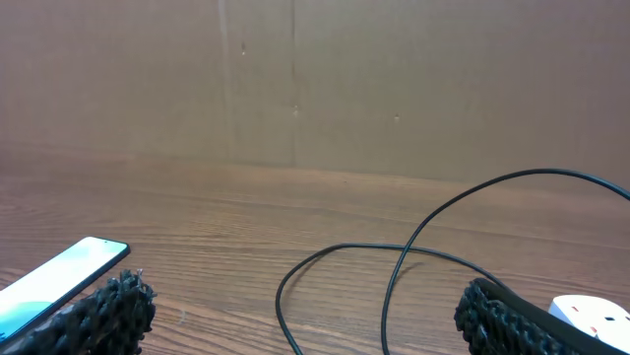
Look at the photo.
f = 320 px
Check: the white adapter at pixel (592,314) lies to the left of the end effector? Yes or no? No.
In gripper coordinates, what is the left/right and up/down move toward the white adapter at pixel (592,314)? Right: 0.258 m, down: 0.166 m.
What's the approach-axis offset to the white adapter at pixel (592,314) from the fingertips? 0.144 m.
